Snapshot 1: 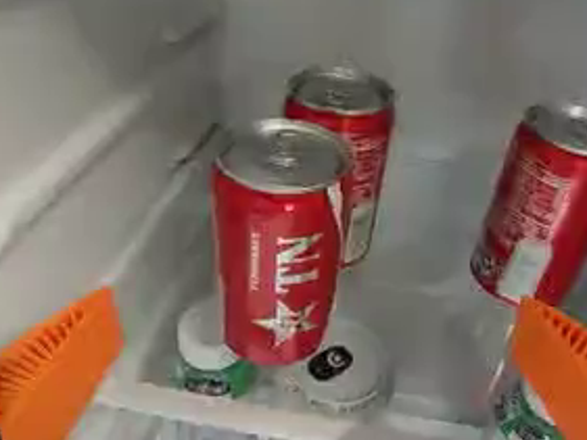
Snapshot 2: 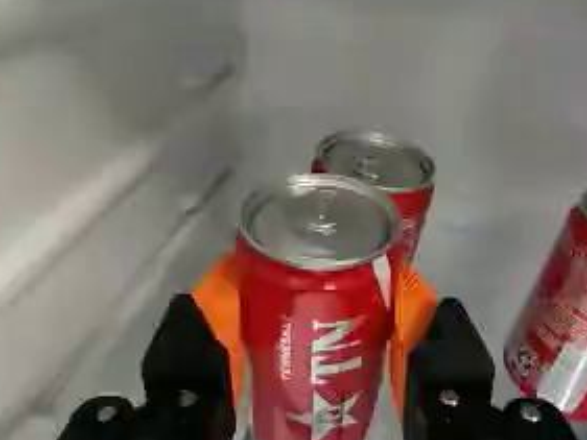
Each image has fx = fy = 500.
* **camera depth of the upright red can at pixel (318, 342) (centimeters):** 16.4
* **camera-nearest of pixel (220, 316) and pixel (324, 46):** pixel (220, 316)
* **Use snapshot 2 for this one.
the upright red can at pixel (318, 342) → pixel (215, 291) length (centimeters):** 3.7
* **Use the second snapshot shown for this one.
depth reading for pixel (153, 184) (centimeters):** 27.2
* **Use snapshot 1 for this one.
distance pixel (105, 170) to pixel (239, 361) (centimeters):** 13.2
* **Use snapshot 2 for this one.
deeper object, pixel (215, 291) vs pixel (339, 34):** pixel (339, 34)
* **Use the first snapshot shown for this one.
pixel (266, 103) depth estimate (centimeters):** 41.8
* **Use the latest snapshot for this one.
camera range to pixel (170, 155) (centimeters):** 28.3
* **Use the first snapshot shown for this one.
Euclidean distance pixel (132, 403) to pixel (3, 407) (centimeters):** 10.7
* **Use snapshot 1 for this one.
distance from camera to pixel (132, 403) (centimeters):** 22.7
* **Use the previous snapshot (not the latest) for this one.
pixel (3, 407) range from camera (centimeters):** 12.6
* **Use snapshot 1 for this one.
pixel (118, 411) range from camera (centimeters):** 32.3
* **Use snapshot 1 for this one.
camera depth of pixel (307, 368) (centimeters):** 26.3
